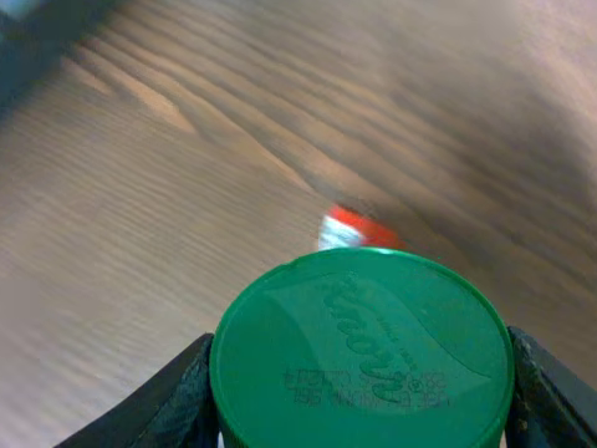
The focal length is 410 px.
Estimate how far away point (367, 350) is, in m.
0.080
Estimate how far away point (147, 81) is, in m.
0.240
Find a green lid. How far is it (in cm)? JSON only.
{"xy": [362, 355], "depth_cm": 7.9}
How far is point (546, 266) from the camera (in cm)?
20.2
